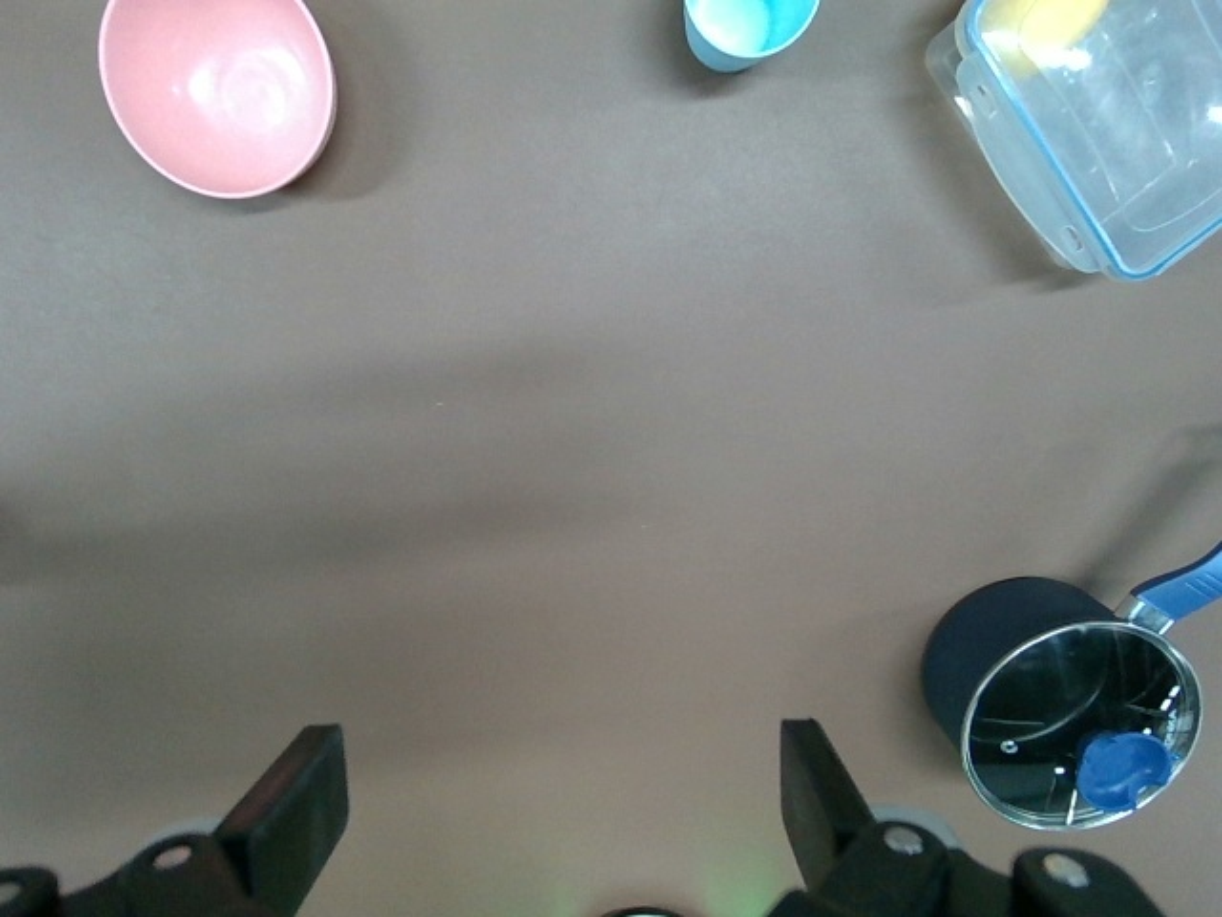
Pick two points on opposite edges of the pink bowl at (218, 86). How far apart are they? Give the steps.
Physical size: about 13.3 cm
Edges: (107, 99), (335, 99)
Size in the image = 335 - 107 = 228 px
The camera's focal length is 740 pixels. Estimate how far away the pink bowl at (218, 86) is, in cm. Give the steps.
Distance = focal length * physical size / size in the image = 740 * 13.3 / 228 = 43.2 cm
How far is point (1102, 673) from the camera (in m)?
0.55
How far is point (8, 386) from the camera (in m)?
0.53
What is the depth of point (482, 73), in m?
0.48
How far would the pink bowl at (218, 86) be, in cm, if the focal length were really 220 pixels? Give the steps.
Distance = focal length * physical size / size in the image = 220 * 13.3 / 228 = 12.8 cm
